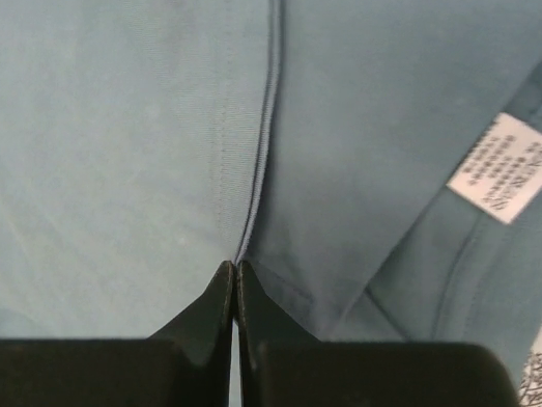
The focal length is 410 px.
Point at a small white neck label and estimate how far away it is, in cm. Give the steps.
Pixel: (512, 161)
Opposite edges: (476, 144), (538, 191)
Span in pixels = √((538 - 476)² + (191 - 144)²) = 78 px
Physical span ≈ 2.1 cm
Depth = focal length × physical span / span in pixels = 410 × 2.1 / 78 = 11.0 cm
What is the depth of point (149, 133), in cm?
19.2
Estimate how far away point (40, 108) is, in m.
0.226
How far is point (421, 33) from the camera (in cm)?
12.2
